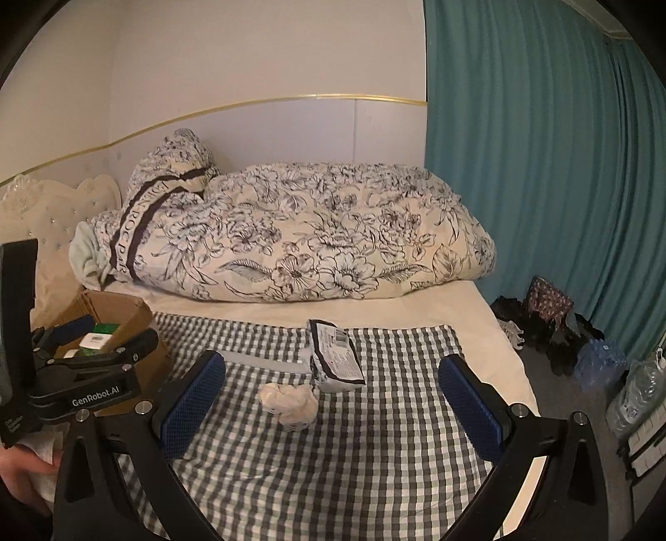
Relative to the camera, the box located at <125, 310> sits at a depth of 35.3 cm.
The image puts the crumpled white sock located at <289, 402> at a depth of 33.1 cm.
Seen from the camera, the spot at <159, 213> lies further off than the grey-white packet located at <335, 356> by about 18.2 cm.
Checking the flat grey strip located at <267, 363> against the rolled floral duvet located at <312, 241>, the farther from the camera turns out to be the rolled floral duvet.
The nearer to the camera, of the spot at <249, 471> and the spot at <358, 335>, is the spot at <249, 471>.
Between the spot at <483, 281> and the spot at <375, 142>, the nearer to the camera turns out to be the spot at <375, 142>.
